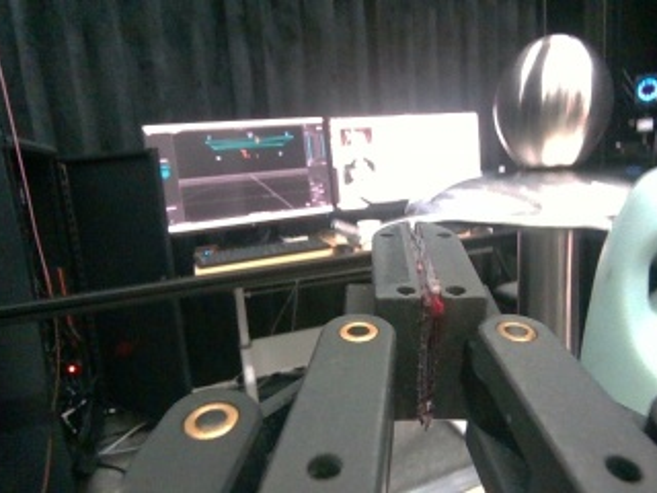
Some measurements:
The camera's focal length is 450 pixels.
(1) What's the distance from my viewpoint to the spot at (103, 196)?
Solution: Somewhere near 1.64 m.
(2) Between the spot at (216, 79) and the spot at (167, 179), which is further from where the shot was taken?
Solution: The spot at (216, 79) is deeper.
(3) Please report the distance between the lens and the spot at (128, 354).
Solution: Estimated at 1.77 m.
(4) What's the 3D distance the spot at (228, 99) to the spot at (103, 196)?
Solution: Approximately 0.63 m.
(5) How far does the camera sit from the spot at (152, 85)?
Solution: 1.81 m or so.
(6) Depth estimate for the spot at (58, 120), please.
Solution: Approximately 1.75 m.
